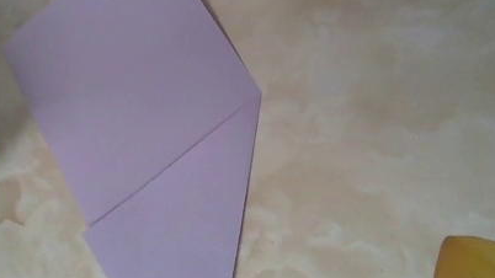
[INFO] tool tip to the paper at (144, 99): 13.7 cm
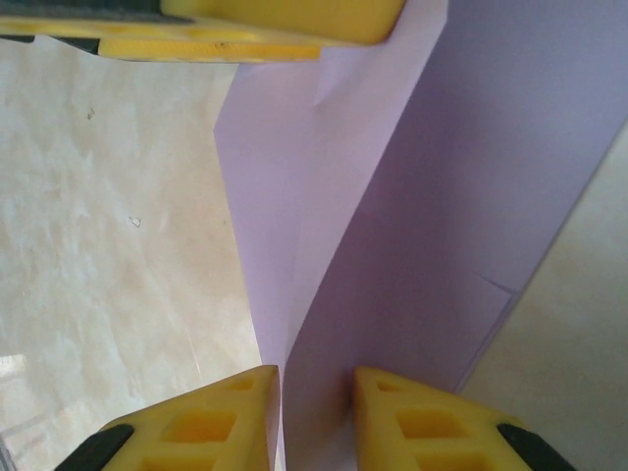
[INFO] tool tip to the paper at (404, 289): 3.2 cm
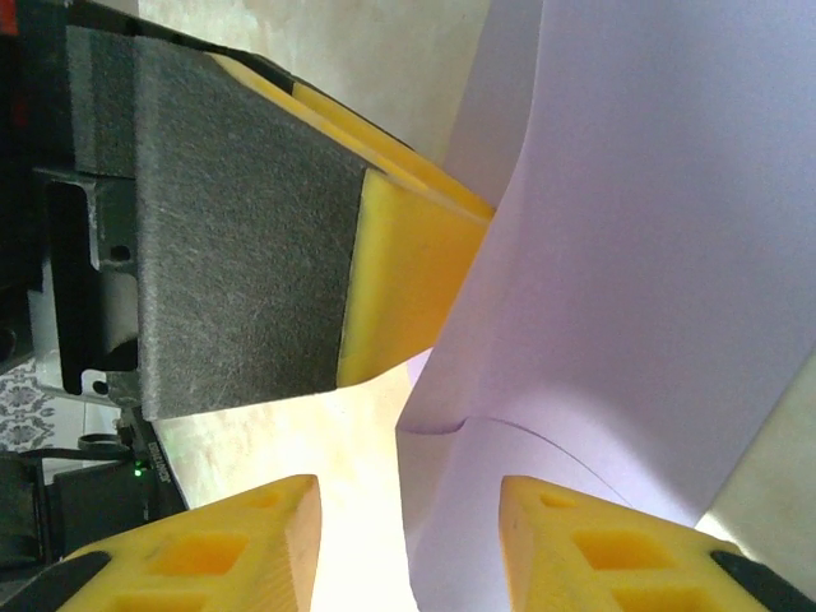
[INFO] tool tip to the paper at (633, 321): 5.8 cm
